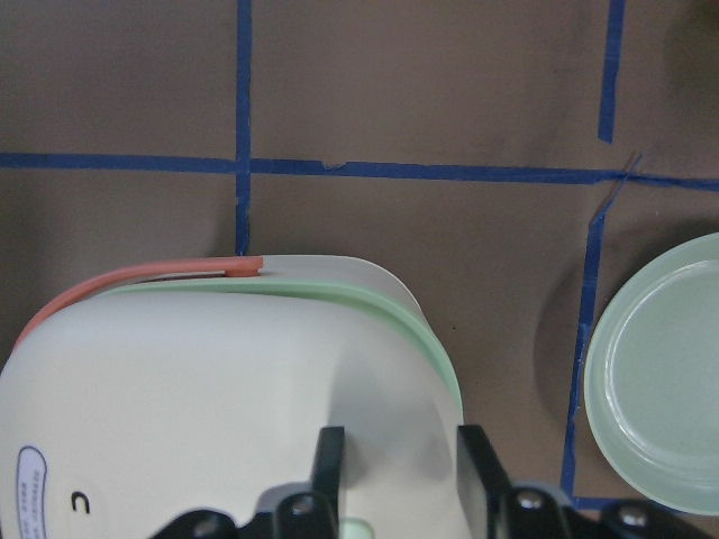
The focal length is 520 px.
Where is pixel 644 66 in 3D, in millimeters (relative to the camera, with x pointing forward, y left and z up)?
(342, -184, 132)

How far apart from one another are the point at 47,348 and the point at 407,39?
10.91 inches

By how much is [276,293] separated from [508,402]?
0.239 m

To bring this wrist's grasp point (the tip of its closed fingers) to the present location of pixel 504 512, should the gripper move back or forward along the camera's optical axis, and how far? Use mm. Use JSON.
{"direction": "back", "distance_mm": 47}

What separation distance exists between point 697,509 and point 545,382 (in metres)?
0.136

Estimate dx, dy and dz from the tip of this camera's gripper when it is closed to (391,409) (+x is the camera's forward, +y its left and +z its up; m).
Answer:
(0.018, 0.002, 0.011)

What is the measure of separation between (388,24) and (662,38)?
18.0 centimetres

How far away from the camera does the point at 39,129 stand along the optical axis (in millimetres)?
359

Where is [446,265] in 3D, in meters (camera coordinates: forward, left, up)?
(0.365, -0.056, 0.000)

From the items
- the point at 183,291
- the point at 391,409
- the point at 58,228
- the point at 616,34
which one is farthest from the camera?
the point at 58,228

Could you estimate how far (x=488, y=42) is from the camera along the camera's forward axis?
342 mm

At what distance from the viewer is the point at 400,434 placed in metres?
0.177

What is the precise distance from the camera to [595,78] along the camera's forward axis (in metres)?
0.344

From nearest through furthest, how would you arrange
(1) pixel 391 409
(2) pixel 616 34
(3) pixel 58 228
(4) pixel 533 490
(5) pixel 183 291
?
(4) pixel 533 490
(1) pixel 391 409
(5) pixel 183 291
(2) pixel 616 34
(3) pixel 58 228

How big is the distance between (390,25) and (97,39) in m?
0.197

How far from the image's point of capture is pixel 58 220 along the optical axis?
0.369 m

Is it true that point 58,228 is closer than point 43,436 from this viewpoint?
No

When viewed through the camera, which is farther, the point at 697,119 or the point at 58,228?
the point at 58,228

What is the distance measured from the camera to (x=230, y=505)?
0.186 m

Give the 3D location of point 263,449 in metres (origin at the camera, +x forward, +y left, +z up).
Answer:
(0.180, 0.036, -0.064)

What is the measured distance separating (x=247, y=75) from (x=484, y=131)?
0.164m

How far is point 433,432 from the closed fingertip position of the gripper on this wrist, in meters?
0.025

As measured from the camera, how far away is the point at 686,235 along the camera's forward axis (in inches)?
14.10

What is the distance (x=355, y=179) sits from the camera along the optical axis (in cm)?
35.8

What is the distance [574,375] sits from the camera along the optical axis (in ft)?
1.226

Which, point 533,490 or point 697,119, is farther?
point 697,119

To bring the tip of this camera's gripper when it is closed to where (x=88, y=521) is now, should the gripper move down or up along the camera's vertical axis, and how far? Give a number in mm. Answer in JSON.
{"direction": "down", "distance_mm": 34}
